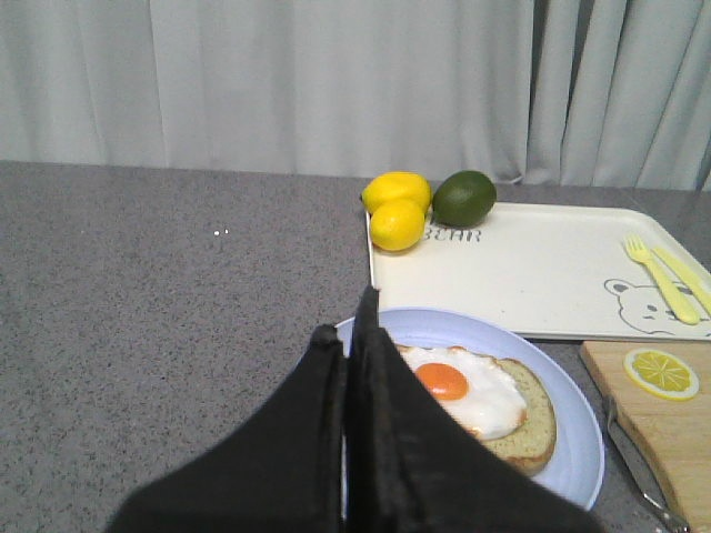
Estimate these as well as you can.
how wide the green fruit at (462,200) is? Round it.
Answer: 8 cm
